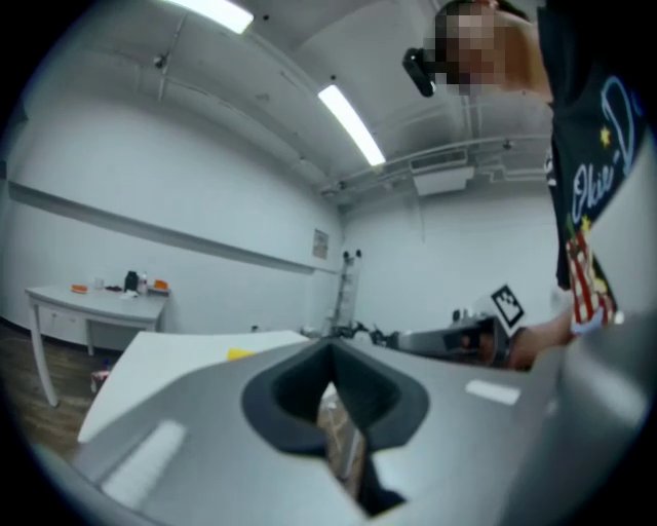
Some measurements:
If you measured from the camera, would point <373, 179> or point <433, 306> be closer?
point <433, 306>
Which has more distance from the camera: point <253, 184> or point <193, 263>?
point <253, 184>
How far is point <365, 276> from me, looking through this camera?
3.15 metres
Camera distance of point <292, 260>?
2.57 metres
Estimate how far from the lens point <450, 195> is.
2.35 metres
